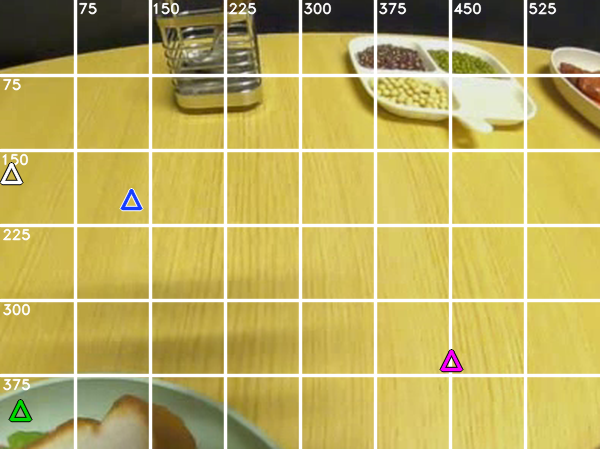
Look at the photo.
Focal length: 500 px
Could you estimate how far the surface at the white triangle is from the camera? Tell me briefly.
About 36.4 cm from the camera.
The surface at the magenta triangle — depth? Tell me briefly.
Roughly 24.5 cm from the viewpoint.
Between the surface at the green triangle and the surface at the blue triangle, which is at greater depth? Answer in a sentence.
My answer is the surface at the blue triangle.
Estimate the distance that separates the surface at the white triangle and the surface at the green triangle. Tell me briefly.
Around 26.3 cm, point to point.
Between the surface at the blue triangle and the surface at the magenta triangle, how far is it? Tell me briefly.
About 24.1 cm, straight-line.
